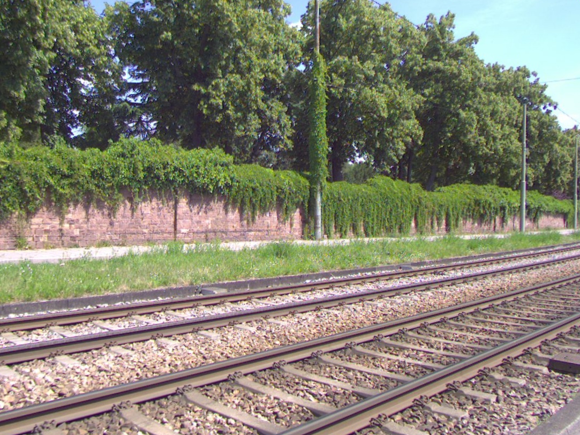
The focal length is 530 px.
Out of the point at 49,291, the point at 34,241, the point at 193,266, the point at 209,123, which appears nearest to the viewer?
the point at 49,291

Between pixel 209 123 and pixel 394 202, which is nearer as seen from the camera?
pixel 209 123

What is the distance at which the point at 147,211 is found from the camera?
59.9 ft

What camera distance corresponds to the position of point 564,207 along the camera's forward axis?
61.3 meters

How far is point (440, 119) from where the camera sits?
43543 millimetres

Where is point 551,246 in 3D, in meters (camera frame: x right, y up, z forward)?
(12.58, -1.39, 28.72)

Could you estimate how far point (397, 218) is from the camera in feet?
101

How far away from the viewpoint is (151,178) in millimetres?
17989

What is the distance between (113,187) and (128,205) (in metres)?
0.92

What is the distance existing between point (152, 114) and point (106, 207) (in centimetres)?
1197

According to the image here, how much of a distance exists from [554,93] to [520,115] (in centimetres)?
1198

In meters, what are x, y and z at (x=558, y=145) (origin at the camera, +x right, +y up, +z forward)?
(26.93, 7.11, 59.85)

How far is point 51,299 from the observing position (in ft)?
24.4

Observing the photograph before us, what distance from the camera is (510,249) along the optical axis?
76.3ft

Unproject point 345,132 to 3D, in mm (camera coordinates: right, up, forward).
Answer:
(3235, 4999, 33435)

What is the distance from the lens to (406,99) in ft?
105

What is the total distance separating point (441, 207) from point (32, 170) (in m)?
26.3

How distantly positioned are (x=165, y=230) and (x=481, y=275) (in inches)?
408

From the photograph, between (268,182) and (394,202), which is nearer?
(268,182)

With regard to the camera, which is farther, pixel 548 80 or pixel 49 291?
pixel 548 80

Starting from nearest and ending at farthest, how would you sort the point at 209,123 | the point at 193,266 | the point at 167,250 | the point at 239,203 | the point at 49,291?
1. the point at 49,291
2. the point at 193,266
3. the point at 167,250
4. the point at 239,203
5. the point at 209,123

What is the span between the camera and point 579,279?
1456cm

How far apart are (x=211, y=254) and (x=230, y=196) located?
8030mm
